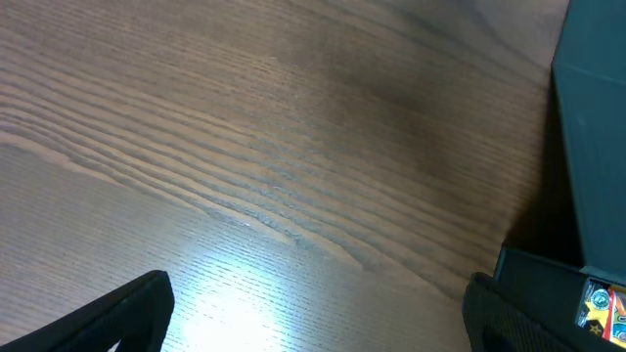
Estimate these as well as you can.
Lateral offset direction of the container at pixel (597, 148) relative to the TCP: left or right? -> Right, judging by the image.
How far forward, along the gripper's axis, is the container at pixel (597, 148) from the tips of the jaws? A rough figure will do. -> About 15 centimetres, forward only.
